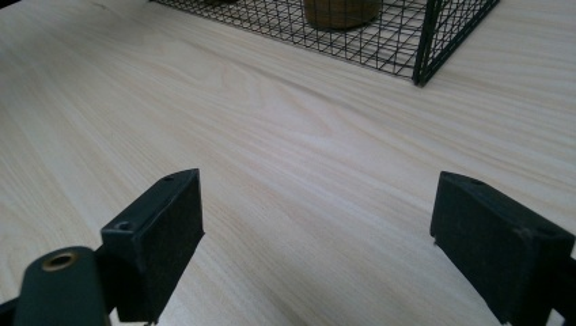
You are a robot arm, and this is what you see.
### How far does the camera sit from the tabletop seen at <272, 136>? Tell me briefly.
Around 18.9 centimeters.

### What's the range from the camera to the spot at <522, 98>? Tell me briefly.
Close to 17.6 centimeters.

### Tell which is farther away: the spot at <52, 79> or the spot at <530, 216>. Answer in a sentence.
The more distant is the spot at <52, 79>.

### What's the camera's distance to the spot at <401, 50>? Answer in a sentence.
The camera is 22.4 centimeters from the spot at <401, 50>.

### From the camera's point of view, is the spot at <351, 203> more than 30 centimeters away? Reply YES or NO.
NO

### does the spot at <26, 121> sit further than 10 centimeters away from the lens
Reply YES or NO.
YES

